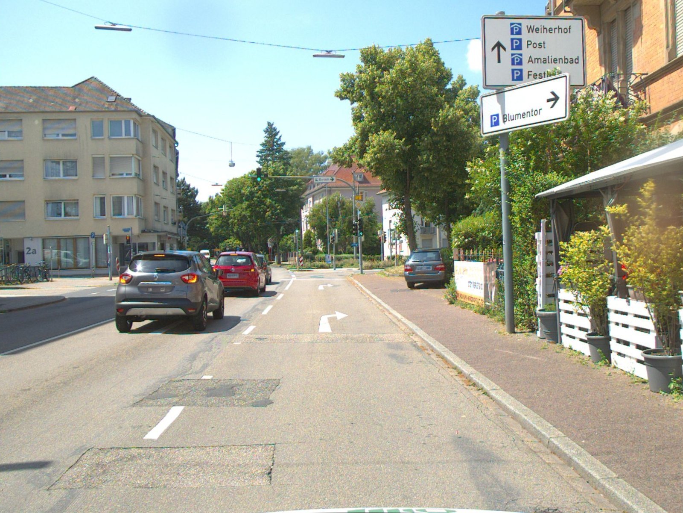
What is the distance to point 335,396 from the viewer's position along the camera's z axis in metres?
7.54

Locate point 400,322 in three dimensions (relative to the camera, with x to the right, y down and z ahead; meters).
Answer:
(1.35, 1.44, 15.78)

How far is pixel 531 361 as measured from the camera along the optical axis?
9114 millimetres

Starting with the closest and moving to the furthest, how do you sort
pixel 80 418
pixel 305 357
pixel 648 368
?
pixel 80 418
pixel 648 368
pixel 305 357

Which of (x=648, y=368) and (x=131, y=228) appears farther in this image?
(x=131, y=228)

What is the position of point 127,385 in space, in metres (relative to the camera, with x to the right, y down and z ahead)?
(-2.58, 1.48, 8.41)

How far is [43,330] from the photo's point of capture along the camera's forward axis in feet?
50.1

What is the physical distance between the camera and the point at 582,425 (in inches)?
232

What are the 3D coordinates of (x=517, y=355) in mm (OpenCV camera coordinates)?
(2506, 1342, 9771)

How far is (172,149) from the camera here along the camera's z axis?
225 feet

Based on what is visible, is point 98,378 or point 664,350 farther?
point 98,378

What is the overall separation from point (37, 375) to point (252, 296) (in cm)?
1683

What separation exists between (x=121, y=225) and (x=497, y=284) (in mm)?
45799

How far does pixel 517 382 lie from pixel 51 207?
173 ft

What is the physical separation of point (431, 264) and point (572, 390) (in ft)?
63.2

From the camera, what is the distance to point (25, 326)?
16538mm

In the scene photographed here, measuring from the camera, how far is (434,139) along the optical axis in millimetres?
35162

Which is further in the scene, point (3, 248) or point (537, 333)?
point (3, 248)

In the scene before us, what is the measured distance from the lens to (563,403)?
6773mm

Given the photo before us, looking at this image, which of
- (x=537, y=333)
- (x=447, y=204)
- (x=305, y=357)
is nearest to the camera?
(x=305, y=357)

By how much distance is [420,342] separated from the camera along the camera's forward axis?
40.2 ft

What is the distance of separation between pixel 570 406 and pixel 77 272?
172 feet

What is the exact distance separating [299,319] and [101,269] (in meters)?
41.6
